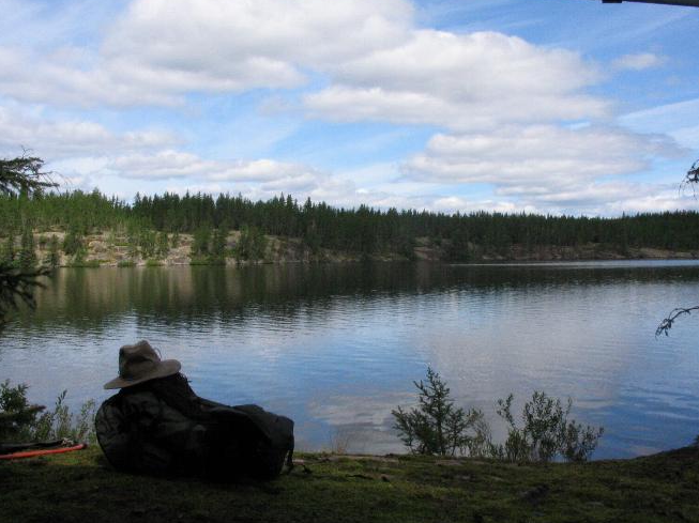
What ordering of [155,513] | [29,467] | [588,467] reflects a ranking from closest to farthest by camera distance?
[155,513] < [29,467] < [588,467]

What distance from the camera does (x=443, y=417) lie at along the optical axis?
14.5m

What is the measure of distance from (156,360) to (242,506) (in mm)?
2015

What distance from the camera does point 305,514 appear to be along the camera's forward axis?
560cm

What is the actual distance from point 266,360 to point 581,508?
1005 inches

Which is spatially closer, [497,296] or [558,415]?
[558,415]

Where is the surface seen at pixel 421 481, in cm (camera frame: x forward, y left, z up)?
(730, -83, -254)

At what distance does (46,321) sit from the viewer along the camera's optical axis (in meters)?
45.2

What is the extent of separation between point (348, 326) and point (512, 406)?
22.4 meters

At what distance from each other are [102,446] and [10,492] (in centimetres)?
95

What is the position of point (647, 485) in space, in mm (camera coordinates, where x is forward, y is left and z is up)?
(7511, -3533, -2658)

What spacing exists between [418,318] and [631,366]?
20.8 metres

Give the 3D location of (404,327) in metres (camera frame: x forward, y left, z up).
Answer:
(42.41, -3.64, -4.44)

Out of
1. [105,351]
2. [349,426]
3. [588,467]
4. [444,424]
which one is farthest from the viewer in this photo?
[105,351]

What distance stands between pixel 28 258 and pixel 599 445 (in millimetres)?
14726

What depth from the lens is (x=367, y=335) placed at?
1535 inches

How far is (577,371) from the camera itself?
27.3 metres

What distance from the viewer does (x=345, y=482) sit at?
683 centimetres

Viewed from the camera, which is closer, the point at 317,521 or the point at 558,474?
the point at 317,521

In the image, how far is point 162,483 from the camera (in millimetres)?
6270

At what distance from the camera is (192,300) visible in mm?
63187

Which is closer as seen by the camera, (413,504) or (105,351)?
(413,504)

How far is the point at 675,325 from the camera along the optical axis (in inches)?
1580
